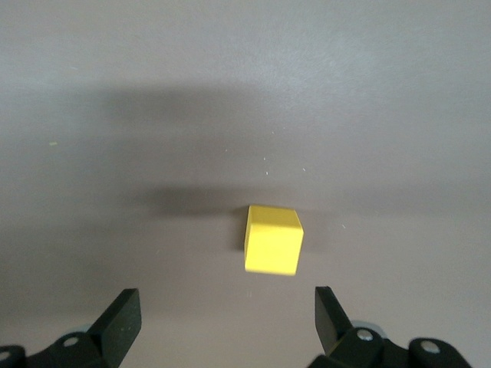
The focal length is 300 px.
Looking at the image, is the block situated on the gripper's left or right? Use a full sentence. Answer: In the photo, the block is found to the right of the gripper.
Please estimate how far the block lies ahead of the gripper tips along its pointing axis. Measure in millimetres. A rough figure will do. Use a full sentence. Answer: The fingertips would draw even with the block after a forward move of 104 mm.
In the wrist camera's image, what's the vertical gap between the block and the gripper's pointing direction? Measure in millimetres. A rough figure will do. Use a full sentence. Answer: Aligning the fingers with the block, as seen in the wrist camera, takes a vertical move of 6 mm up.
